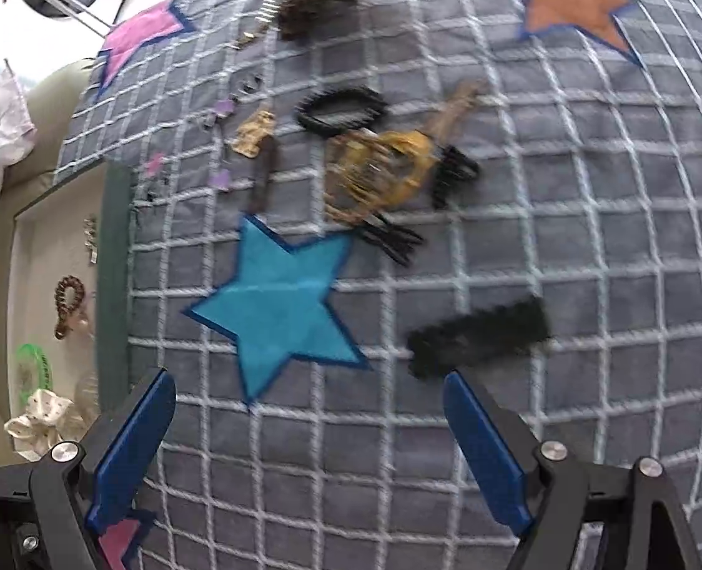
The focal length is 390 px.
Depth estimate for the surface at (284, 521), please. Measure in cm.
22
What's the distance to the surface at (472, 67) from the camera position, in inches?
9
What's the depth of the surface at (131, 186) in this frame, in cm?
30
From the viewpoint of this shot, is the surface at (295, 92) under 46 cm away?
yep
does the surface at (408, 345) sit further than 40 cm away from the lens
nope
